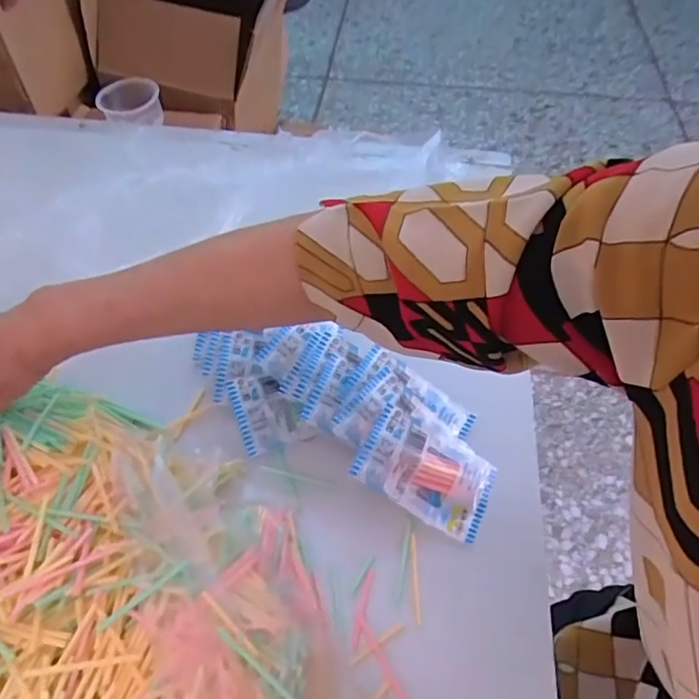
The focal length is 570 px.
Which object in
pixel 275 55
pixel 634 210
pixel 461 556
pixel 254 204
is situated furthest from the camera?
pixel 275 55

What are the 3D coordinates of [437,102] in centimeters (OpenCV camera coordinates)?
(41.4, -116.2, 267.4)

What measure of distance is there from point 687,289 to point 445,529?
26.6cm

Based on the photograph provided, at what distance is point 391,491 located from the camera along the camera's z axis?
413 millimetres

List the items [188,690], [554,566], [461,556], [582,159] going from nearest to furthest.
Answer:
1. [188,690]
2. [461,556]
3. [554,566]
4. [582,159]

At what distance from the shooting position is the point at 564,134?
2.49 m

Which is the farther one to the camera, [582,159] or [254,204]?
[582,159]

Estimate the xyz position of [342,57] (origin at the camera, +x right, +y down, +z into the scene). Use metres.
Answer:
(-0.032, -1.371, 2.663)

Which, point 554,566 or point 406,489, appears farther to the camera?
point 554,566

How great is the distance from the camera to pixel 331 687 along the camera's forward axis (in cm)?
34.3

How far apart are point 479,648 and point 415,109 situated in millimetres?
2562

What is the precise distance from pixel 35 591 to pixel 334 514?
0.19 metres

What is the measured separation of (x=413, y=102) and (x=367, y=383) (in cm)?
247.5

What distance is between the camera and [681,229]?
202mm

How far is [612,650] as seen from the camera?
1.479ft

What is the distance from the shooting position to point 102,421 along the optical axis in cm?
42.9

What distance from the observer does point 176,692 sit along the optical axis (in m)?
0.32

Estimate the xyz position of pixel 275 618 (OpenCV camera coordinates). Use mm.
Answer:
(-45, 165, 348)

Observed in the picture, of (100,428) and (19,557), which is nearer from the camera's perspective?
(19,557)

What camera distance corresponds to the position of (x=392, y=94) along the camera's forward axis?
2.62 m

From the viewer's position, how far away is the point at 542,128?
2561mm

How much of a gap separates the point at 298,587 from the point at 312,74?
8.266 feet

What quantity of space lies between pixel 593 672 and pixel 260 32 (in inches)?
53.86
